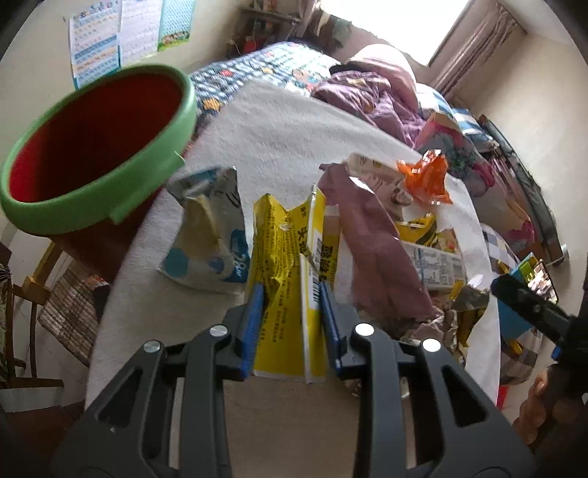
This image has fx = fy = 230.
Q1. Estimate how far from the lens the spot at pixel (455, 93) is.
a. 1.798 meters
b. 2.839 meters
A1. a.

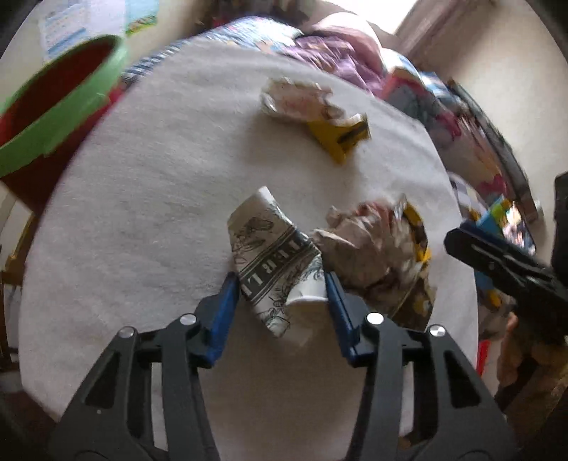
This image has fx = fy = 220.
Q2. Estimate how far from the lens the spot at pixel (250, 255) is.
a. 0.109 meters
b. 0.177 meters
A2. a.

